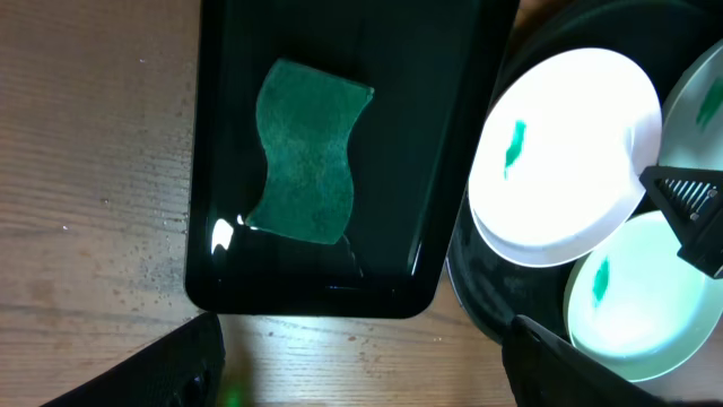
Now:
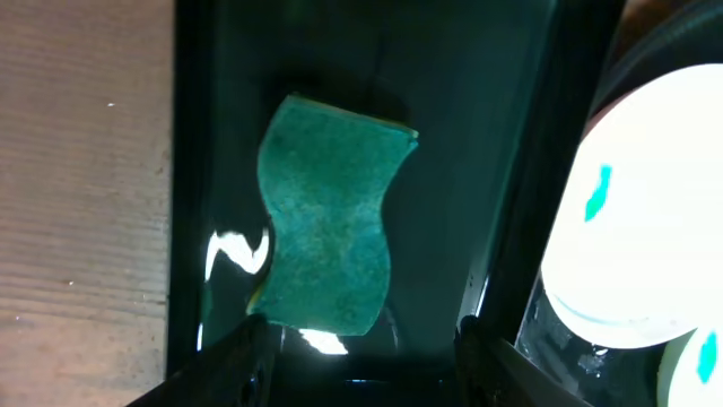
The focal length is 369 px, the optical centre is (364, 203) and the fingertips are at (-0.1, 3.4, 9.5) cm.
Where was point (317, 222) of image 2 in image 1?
[299, 153]
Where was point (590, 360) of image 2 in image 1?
[513, 280]
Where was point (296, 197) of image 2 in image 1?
[283, 134]
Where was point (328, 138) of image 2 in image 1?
[307, 90]
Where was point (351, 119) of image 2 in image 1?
[324, 76]
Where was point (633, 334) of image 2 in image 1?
[544, 257]
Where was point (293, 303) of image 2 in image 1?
[280, 216]
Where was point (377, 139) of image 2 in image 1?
[343, 92]
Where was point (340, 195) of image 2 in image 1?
[316, 132]
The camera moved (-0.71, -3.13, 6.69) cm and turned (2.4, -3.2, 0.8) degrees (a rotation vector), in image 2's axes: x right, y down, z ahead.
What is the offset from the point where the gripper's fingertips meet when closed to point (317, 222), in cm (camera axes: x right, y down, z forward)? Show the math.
Same point in image 1: (299, 153)
Lens distortion: small
Without the rotation = (299, 153) rotated by (-2.4, 3.2, -0.8) degrees = (320, 170)
Disparity in y = 170 − 222 = -52 px
Pixels from centre = 170 − 203 = -33 px
Depth = (focal length × move down − pixels from centre × move ahead) / disparity = (369 × (-3.13) − (-33) × 6.69) / (-52) = (-1154.97 − (-220.77)) / (-52) = -934.2 / (-52) = 18.0 cm
Right of the camera = (x − centre x) × depth / focal length = (317 − 364) × 18.0 / 369 = -2.3 cm
Down from the camera = (y − centre y) × depth / focal length = (222 − 203) × 18.0 / 369 = 0.9 cm
Offset = (right, down, depth) − fingertips = (-2.3, 0.9, 18.0) − (-0.1, 3.4, 9.5) = (-2.2, -2.5, 8.5) cm
Between the fingers? no
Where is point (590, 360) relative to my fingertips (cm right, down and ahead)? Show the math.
Same point in image 1: (513, 280)
Lens distortion: small
Without the rotation = (513, 280) rotated by (-2.4, 3.2, -0.8) degrees = (540, 296)
Disparity in y = 296 − 360 = -64 px
Pixels from centre = 296 − 203 = 93 px
Depth = (focal length × move down − pixels from centre × move ahead) / disparity = (369 × (-3.13) − 93 × 6.69) / (-64) = (-1154.97 − 622.17) / (-64) = -1777.14 / (-64) = 27.8 cm
Right of the camera ≈ 17.3 cm
Down from the camera ≈ 11.9 cm
Offset = (right, down, depth) − fingertips = (17.3, 11.9, 27.8) − (-0.1, 3.4, 9.5) = (17.4, 8.5, 18.3) cm
Between the fingers? no
